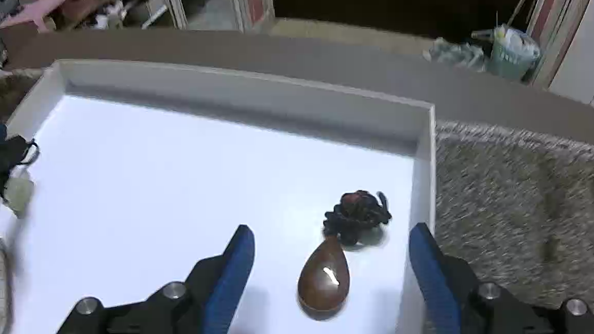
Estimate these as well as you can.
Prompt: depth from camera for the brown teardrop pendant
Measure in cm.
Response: 14.1 centimeters

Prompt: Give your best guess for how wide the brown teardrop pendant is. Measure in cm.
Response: 2.4 centimeters

